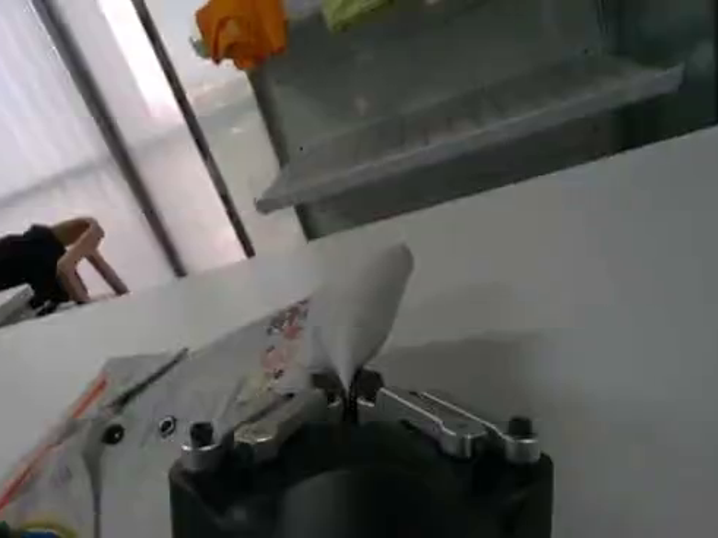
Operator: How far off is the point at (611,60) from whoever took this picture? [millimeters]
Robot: 1164 millimetres.
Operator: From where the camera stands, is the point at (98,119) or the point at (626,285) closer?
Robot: The point at (626,285).
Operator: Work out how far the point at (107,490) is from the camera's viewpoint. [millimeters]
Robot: 284 millimetres.
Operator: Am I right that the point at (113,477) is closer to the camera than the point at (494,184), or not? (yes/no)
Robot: Yes.
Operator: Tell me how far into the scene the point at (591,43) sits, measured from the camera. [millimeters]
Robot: 1261 millimetres.
